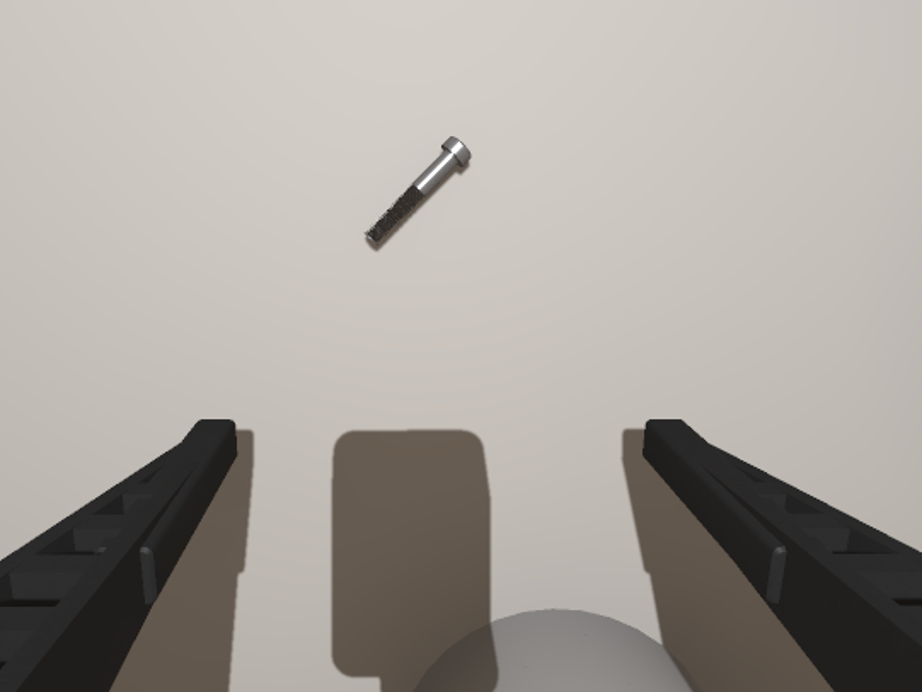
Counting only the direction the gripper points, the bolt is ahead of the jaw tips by 2.1 centimetres.
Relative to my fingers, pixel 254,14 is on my left.
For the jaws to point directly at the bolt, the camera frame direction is up.
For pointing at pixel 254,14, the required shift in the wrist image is up.
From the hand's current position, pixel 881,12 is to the right.
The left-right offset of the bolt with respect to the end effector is 0.4 centimetres left.
